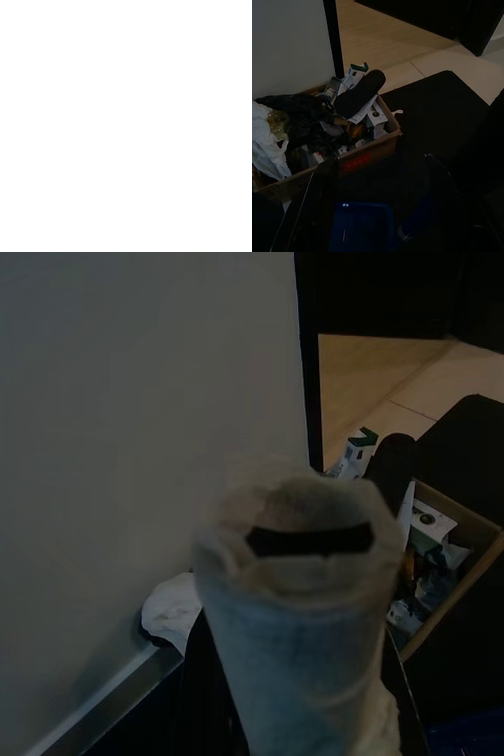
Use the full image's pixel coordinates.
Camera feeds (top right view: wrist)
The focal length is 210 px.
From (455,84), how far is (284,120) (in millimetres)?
785

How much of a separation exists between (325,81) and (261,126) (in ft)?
0.91

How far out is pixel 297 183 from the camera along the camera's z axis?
22.63 inches

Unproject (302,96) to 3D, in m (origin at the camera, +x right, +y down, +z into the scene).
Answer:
(-0.235, -0.091, 0.651)

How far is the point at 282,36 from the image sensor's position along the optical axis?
21.11 inches

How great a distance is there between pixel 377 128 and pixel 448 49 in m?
0.80

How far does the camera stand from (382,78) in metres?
0.71

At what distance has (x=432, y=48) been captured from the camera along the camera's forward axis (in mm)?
1224

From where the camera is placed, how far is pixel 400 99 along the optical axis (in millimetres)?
948

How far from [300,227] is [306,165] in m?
0.61

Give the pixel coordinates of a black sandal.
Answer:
(359, 93)

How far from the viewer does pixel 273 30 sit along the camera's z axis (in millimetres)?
512

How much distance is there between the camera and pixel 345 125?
65.7cm

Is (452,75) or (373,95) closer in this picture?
(373,95)

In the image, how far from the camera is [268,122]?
56.3 centimetres

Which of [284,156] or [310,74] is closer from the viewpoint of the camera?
[284,156]

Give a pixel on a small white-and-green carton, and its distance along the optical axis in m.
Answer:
(354, 71), 0.689 m

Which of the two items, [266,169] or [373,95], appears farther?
[373,95]

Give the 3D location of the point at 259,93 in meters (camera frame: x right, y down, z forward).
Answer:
(-0.363, -0.099, 0.631)
